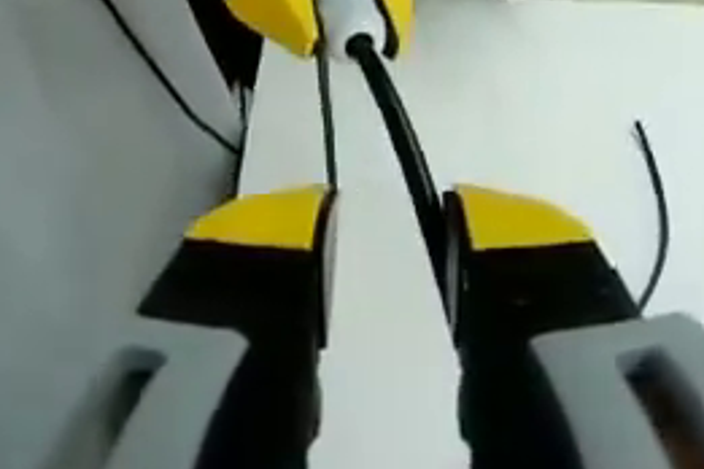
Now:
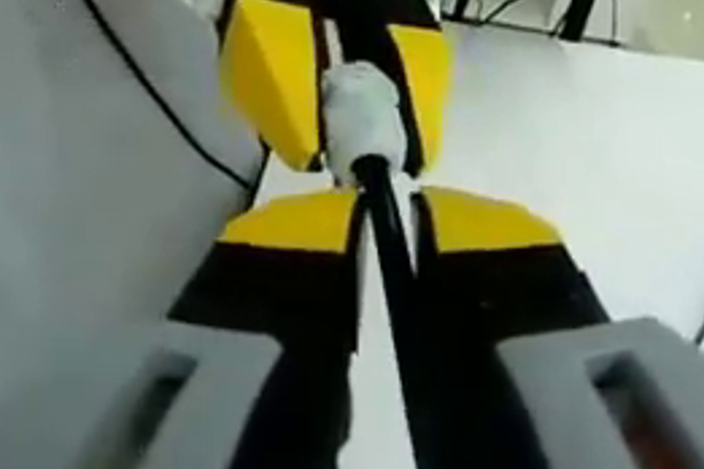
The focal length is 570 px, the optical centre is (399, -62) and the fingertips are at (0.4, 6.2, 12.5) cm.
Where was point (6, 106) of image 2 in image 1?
[19, 85]
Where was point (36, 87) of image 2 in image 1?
[43, 66]
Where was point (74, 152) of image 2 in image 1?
[81, 125]
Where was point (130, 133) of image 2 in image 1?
[126, 108]
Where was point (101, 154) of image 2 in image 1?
[104, 126]
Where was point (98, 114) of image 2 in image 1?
[96, 92]
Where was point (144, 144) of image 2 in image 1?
[138, 117]
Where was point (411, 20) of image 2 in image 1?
out of view
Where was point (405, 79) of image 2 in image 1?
out of view
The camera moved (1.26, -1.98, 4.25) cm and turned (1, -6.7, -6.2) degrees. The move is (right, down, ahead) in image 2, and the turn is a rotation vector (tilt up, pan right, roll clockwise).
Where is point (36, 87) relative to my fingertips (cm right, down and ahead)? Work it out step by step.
Match in image 1: (43, 66)
Lens distortion: noticeable, but triangulation still works here
With the camera's turn undone = (43, 66) rotated by (-1, 6.7, 6.2) degrees = (117, 35)
Parallax in x = 117 - 36 = 81 px
Pixels from centre = 117 - 399 = -282 px
Depth = (focal length × move right - pixels from centre × move ahead) / parallax = (570 × 1.26 - (-282) × 4.25) / 81 = (718.2 - (-1198.5)) / 81 = 1916.7 / 81 = 23.7 cm
Right of the camera ≈ -18.2 cm
Down from the camera ≈ 7.5 cm
From the fingertips = (right, down, depth) - fingertips = (-18.2, 7.5, 23.7) - (0.4, 6.2, 12.5) = (-18.6, 1.3, 11.2) cm
Is that point where the fingertips would close? no
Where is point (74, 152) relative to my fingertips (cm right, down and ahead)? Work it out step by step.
Match in image 1: (81, 125)
Lens distortion: noticeable, but triangulation still works here
With the camera's turn undone = (81, 125) rotated by (-1, 6.7, 6.2) degrees = (144, 95)
Parallax in x = 144 - 74 = 70 px
Pixels from centre = 144 - 399 = -255 px
Depth = (focal length × move right - pixels from centre × move ahead) / parallax = (570 × 1.26 - (-255) × 4.25) / 70 = (718.2 - (-1083.75)) / 70 = 1801.95 / 70 = 25.7 cm
Right of the camera ≈ -17.6 cm
Down from the camera ≈ 11.7 cm
From the fingertips = (right, down, depth) - fingertips = (-17.6, 11.7, 25.7) - (0.4, 6.2, 12.5) = (-18.0, 5.5, 13.2) cm
Is that point where the fingertips would close? no
